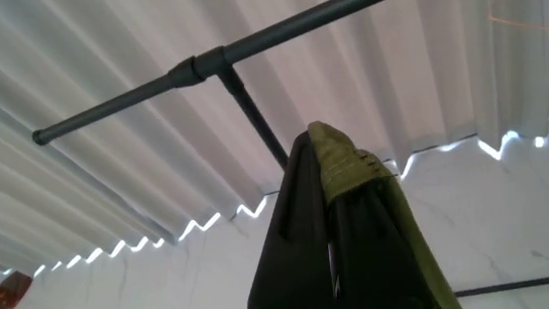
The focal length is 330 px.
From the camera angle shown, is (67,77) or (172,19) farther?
(67,77)

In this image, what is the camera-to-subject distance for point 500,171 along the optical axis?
1.293m

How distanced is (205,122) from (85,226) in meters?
1.066

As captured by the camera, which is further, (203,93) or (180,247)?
(180,247)

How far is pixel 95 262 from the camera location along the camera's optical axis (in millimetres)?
2168

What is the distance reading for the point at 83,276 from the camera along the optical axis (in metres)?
2.133

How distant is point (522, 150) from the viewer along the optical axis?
1301mm

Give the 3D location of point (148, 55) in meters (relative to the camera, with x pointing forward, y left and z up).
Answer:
(1.219, 0.460, 0.368)

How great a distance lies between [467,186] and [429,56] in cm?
57.0

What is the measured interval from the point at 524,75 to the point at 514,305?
79.7 cm

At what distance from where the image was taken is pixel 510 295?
3.323 feet

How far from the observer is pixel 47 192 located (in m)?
1.716

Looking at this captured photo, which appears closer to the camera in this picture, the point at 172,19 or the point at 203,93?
the point at 172,19

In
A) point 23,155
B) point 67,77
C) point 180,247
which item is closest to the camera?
point 67,77

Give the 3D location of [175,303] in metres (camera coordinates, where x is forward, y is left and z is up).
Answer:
(1.645, 0.486, -0.735)

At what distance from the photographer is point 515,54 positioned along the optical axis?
1.089m

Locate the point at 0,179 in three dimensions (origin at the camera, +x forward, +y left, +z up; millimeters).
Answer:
(1658, 1338, -120)

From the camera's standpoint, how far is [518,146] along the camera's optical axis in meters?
1.318

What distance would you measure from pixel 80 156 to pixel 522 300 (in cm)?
183.5

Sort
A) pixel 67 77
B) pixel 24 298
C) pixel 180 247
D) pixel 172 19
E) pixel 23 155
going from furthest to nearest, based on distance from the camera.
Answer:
pixel 24 298 → pixel 180 247 → pixel 23 155 → pixel 67 77 → pixel 172 19

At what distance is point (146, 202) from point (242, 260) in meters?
0.611

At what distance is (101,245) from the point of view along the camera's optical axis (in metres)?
2.074

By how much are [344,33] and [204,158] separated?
838mm
